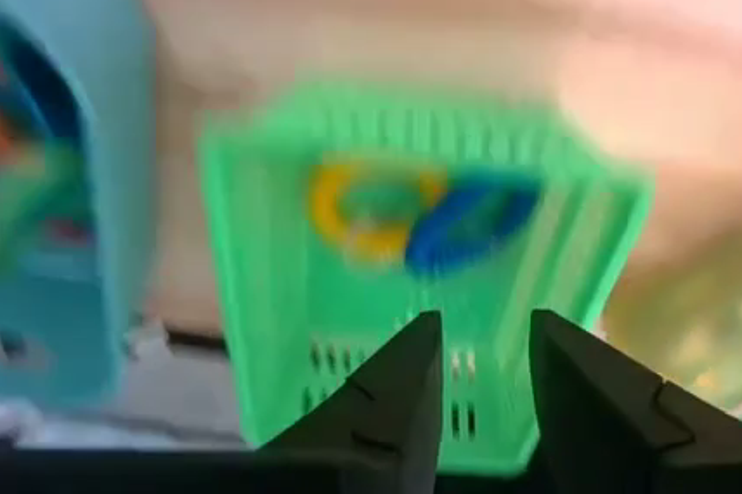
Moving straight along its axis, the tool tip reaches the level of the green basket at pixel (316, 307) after 125 mm.
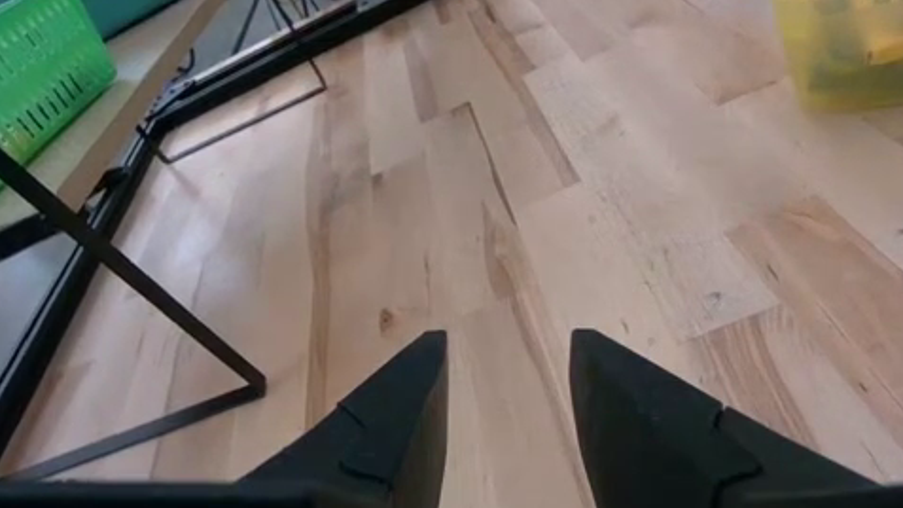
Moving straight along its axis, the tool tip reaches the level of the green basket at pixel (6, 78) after 195 mm.
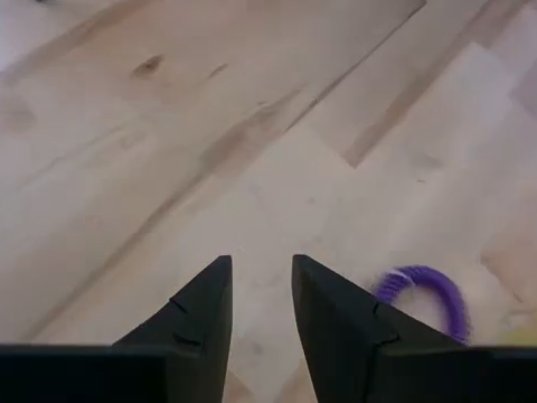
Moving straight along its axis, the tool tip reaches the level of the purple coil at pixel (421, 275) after 78 mm.
